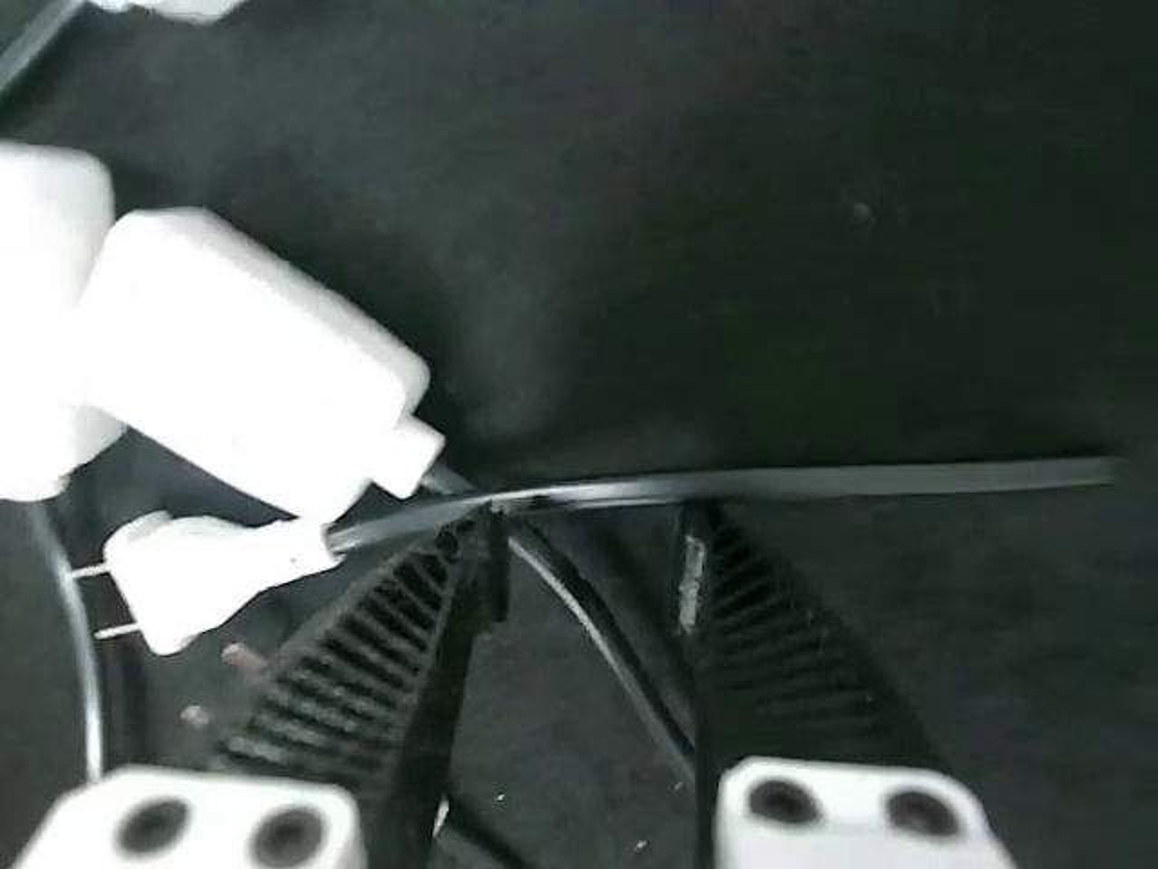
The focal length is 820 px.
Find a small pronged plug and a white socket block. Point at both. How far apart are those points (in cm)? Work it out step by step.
Small pronged plug: at (183, 572), depth ≈ 13.9 cm
White socket block: at (254, 390), depth ≈ 12.2 cm
Difference in the image plane ≈ 3.5 cm
Depth difference = 13.9 - 12.2 = 1.7 cm
Total distance = sqrt(difference in the image plane^2 + depth difference^2) = sqrt(3.5^2 + 1.7^2) = 3.9 cm
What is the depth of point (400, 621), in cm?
10.3
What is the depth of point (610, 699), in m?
0.151
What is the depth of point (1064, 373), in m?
0.120
